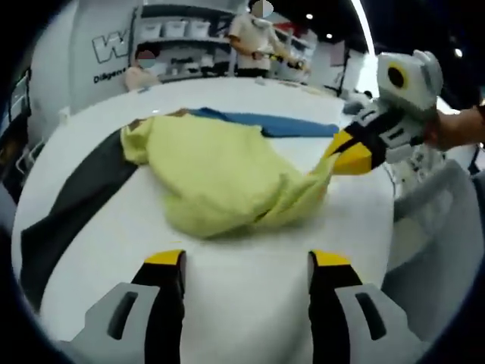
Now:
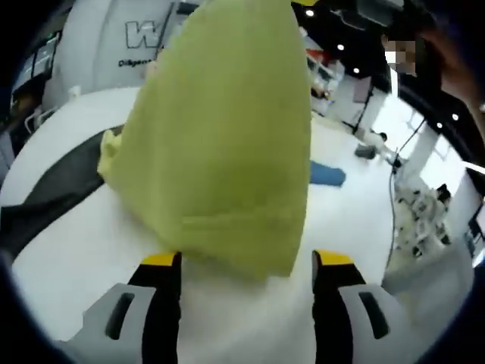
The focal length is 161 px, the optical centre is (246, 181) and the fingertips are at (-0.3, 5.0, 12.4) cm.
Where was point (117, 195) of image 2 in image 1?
[156, 173]
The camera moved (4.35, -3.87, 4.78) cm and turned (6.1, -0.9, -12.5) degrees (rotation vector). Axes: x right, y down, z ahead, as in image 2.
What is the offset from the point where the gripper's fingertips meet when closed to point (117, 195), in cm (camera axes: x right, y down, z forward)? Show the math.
Same point in image 1: (156, 173)
Lens distortion: too large to triangulate
Depth ≈ 15.2 cm
Right of the camera ≈ -16.0 cm
Down from the camera ≈ 1.7 cm
From the fingertips = (right, down, depth) - fingertips = (-16.0, 1.7, 15.2) - (-0.3, 5.0, 12.4) = (-15.7, -3.3, 2.8) cm
Would closing now pinch that exact spot? no
